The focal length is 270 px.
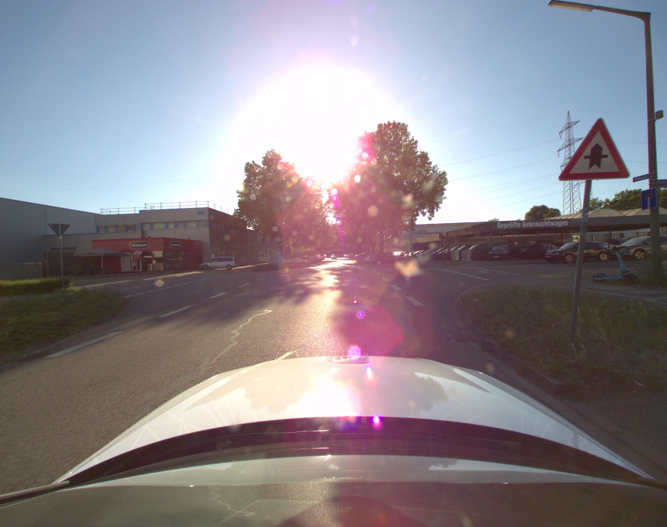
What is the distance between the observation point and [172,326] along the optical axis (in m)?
6.64

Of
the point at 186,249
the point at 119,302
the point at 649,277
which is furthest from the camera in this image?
the point at 186,249

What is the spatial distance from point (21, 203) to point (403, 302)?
56468mm

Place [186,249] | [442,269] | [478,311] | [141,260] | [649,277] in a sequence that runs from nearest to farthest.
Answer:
[478,311]
[649,277]
[442,269]
[141,260]
[186,249]

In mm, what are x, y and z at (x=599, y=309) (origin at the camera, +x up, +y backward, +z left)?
(-866, -4973, -5146)

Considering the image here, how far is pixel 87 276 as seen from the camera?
92.9ft

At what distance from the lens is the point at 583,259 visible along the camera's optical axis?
62.1ft

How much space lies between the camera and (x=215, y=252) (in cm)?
4044

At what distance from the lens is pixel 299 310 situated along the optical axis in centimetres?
737

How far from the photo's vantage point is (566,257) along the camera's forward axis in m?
19.0

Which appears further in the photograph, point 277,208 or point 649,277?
point 277,208

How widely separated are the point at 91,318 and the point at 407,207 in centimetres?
3660

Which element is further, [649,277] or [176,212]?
[176,212]

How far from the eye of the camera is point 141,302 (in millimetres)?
10740

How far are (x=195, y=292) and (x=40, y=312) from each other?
243 inches

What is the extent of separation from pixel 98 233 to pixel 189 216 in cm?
1583

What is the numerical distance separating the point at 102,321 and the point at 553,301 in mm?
11638

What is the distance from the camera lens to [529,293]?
23.8 feet

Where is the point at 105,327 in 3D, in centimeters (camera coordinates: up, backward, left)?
(-158, -694, 567)

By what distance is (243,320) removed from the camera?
6631mm

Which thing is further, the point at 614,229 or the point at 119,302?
the point at 614,229

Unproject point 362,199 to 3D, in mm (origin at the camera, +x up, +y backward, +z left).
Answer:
(7935, -33303, -3723)

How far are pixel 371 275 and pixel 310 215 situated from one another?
28950 mm
